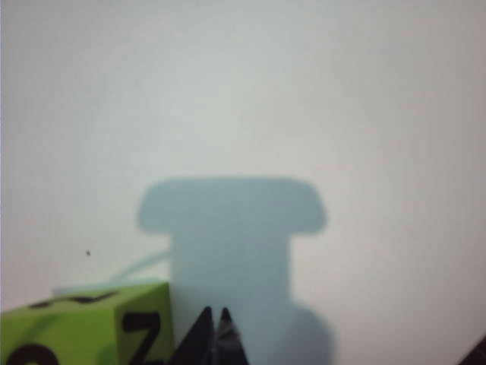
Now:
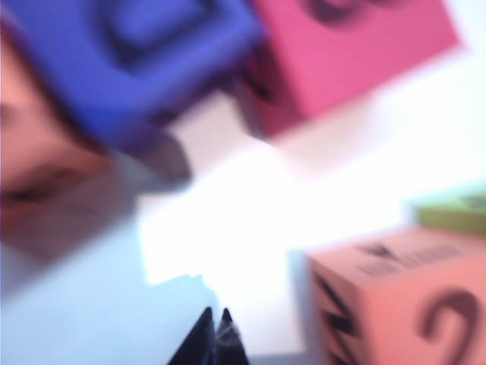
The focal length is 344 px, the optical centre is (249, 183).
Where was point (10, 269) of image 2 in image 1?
out of view
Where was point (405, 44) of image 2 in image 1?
out of view
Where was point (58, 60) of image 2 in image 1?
out of view
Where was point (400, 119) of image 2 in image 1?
out of view
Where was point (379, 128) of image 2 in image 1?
out of view
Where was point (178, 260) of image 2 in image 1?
out of view
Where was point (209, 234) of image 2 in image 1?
out of view
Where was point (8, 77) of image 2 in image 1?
out of view
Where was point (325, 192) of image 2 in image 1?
out of view
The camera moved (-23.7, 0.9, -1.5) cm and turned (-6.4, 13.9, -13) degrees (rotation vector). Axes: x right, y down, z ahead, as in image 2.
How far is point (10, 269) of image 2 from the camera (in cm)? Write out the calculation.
Same point in image 1: out of view, so can't triangulate
Depth by eye ≈ 12.4 cm
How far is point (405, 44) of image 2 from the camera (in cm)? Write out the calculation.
Same point in image 1: out of view, so can't triangulate
Depth by eye ≈ 9.3 cm
